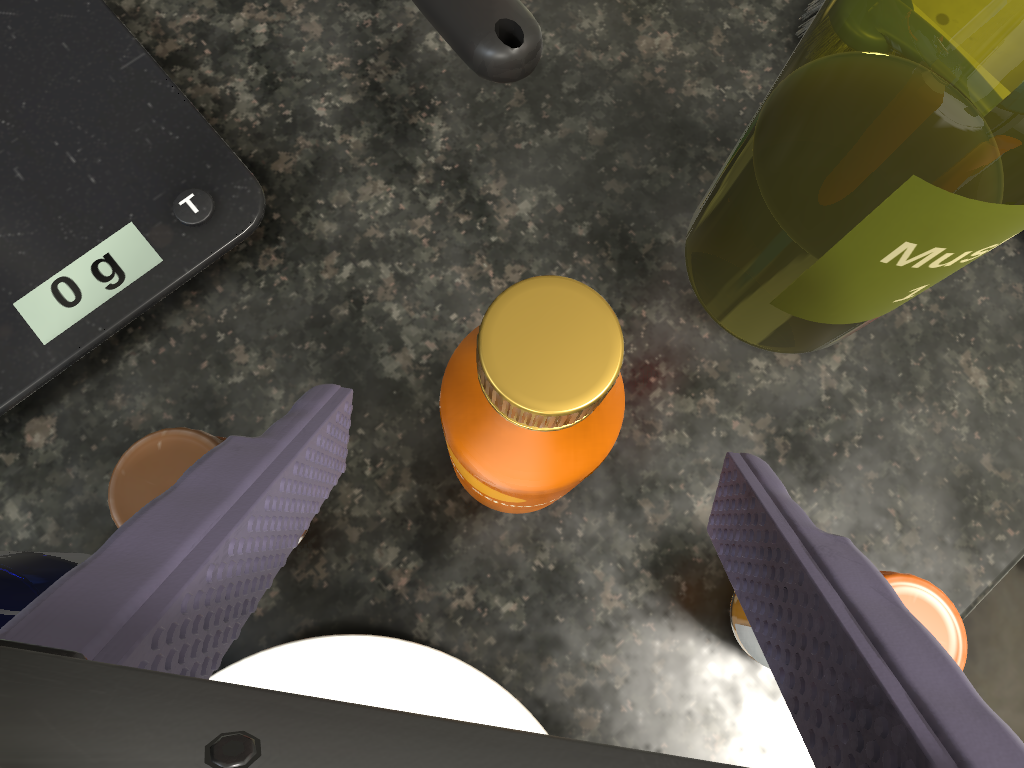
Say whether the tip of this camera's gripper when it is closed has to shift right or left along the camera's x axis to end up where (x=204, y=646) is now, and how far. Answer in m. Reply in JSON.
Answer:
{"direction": "left", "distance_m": 0.053}

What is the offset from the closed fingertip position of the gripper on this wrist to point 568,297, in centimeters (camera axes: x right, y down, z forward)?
(0.8, -4.1, -2.6)

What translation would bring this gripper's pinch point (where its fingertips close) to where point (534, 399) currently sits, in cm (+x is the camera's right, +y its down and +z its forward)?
(-0.1, -1.7, -3.2)

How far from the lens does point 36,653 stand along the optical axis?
74mm

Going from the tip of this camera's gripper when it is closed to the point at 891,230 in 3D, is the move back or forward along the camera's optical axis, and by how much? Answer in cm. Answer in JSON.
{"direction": "forward", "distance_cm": 2.2}

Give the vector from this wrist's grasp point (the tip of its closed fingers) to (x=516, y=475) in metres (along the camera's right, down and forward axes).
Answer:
(-0.004, 0.006, 0.015)

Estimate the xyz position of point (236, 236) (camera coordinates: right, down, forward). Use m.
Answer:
(-0.123, -0.066, 0.339)

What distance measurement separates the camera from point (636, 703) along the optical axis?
1.042 feet

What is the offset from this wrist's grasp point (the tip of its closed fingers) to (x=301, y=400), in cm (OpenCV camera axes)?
(-5.8, -1.7, -2.0)

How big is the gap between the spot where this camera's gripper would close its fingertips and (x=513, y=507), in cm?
8.8

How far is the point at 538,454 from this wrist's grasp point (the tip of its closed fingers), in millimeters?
5

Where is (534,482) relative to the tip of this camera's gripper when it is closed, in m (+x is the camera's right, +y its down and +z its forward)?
(0.001, 0.008, 0.017)

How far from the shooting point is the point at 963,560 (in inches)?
13.30

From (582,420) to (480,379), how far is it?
28 mm

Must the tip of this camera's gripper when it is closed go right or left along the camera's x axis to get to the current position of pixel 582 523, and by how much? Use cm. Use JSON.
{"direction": "right", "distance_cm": 2.5}

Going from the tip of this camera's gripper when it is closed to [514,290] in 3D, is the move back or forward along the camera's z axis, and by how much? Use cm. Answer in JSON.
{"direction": "back", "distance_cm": 2.6}

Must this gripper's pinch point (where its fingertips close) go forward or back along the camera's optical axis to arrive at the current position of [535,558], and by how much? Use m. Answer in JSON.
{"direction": "forward", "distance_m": 0.122}

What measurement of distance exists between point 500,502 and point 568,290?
0.121 m

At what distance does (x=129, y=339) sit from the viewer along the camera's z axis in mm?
344
